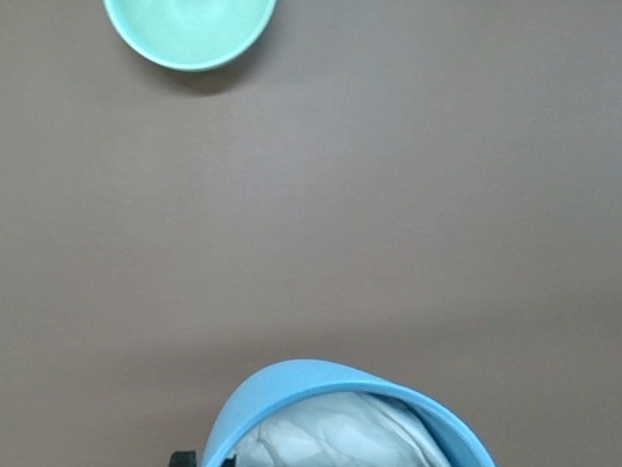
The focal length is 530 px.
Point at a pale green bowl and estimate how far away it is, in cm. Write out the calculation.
Position in the image: (189, 8)
Opposite edges: (108, 10), (272, 10)
Apparent size = 272 - 108 = 164 px
True size ~ 12.8 cm
Depth = focal length * true size / apparent size = 530 * 12.8 / 164 = 41.4 cm
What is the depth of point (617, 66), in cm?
44.7
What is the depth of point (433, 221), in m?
0.47
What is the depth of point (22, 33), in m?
0.46
